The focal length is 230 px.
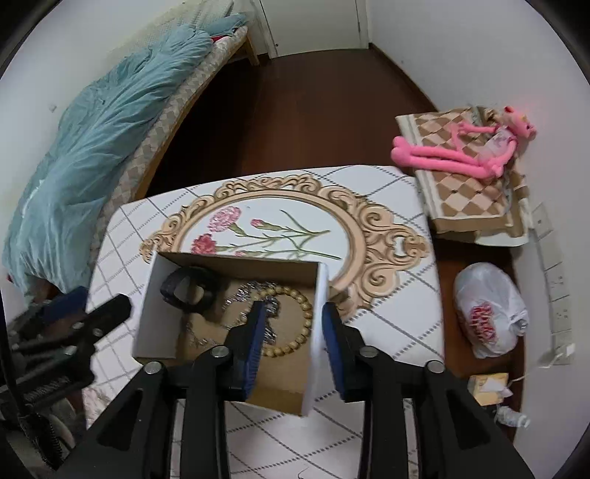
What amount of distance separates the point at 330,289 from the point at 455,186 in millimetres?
519

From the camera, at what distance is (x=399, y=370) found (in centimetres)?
7.0

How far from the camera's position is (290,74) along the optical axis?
1.315 metres

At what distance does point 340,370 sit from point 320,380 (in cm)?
14.6

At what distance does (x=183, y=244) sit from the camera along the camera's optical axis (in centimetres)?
29.5

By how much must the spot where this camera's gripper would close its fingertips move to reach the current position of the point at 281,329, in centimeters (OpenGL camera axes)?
(-1.3, -4.4, -9.3)

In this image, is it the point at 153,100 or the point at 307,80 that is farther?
the point at 307,80

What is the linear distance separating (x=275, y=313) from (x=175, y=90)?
826 millimetres

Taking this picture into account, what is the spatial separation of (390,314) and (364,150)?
0.861 metres

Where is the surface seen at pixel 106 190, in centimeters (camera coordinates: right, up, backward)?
(-43.0, 13.9, -37.9)

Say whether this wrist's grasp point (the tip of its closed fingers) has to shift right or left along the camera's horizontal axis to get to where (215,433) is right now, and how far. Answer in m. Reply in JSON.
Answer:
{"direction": "left", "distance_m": 0.023}

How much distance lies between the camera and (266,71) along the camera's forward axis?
4.698ft

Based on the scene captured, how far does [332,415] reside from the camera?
17.9 centimetres

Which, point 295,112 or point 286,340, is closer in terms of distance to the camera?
point 286,340

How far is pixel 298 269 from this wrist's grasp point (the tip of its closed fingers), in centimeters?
6.5

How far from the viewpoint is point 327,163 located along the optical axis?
0.886 metres

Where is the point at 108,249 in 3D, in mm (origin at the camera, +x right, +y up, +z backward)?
(-358, 2, -335)

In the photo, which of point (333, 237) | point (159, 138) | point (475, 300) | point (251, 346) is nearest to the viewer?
point (251, 346)

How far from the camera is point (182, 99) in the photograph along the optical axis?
1.983 feet

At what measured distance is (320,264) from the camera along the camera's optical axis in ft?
0.556

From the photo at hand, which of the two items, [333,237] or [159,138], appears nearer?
[333,237]

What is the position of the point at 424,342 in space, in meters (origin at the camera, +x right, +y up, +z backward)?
(0.133, -0.093, -0.188)

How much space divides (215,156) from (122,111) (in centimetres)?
66.5

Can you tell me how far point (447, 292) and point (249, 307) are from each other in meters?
0.635

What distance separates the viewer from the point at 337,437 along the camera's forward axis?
16.7 centimetres

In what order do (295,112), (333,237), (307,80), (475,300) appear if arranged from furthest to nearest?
(307,80) > (295,112) > (475,300) > (333,237)

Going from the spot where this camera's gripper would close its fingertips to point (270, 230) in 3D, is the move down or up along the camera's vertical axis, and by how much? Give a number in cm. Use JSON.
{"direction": "up", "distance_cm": 6.1}
